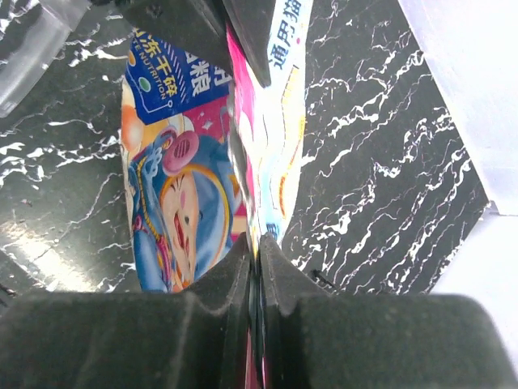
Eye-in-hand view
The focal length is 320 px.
State the lateral offset of the translucent white plastic handle at [27, 64] with respect to the gripper tips.
(1) 22.4 cm right
(2) 22.4 cm left
=> 2
How deep is the translucent white plastic handle at [27, 64] relative to the fingertips, in the gripper's pointing direction?
(1) 62.1 cm
(2) 105.7 cm
(3) 21.4 cm
(4) 36.5 cm
=> 3
